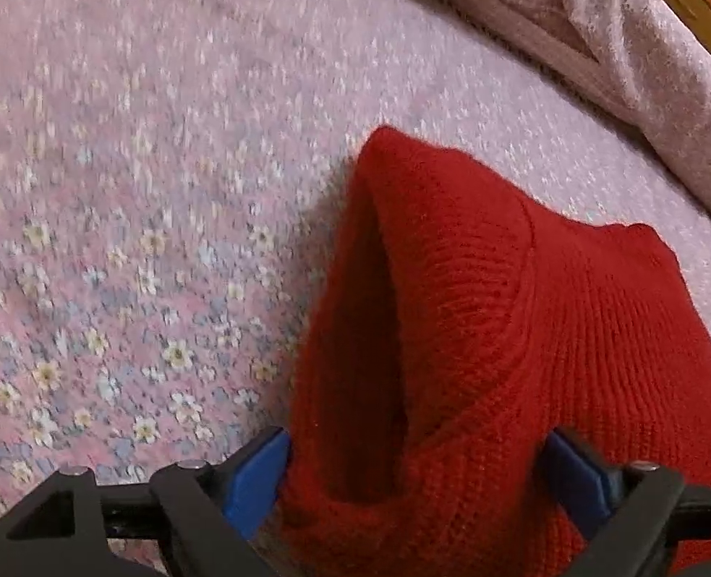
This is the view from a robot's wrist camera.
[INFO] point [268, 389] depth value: 0.194 m
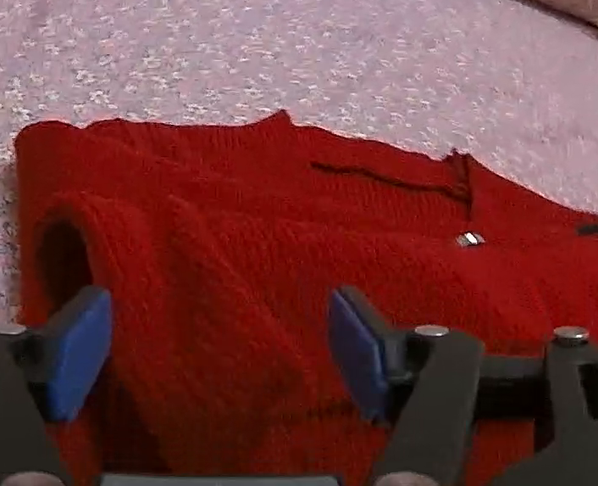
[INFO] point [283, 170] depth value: 0.363 m
